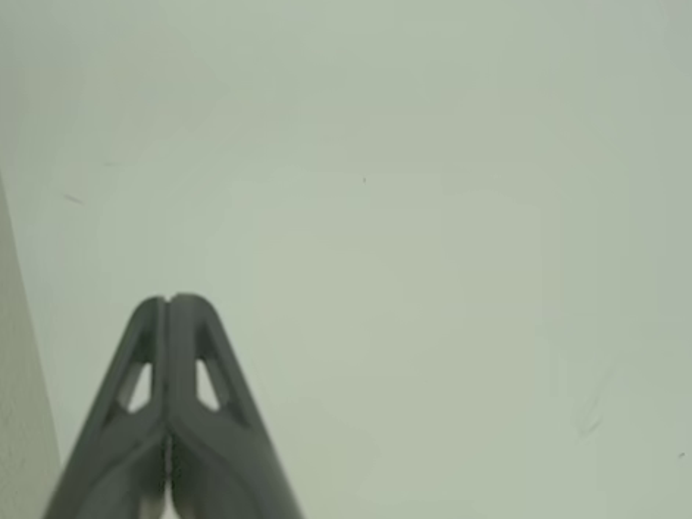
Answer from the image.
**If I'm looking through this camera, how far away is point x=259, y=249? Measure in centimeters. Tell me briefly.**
Measured from the camera, point x=259, y=249 is 61.0 centimeters away.

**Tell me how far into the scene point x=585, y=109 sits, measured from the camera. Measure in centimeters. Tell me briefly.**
From where the picture was taken, point x=585, y=109 is about 59.3 centimeters away.

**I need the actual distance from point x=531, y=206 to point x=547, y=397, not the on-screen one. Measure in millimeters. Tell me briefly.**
Going straight from point x=531, y=206 to point x=547, y=397 covers 194 millimeters.

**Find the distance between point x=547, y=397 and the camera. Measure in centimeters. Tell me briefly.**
The range from the camera to point x=547, y=397 is 71.1 centimeters.

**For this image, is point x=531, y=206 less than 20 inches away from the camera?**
no

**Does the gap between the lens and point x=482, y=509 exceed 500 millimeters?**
yes

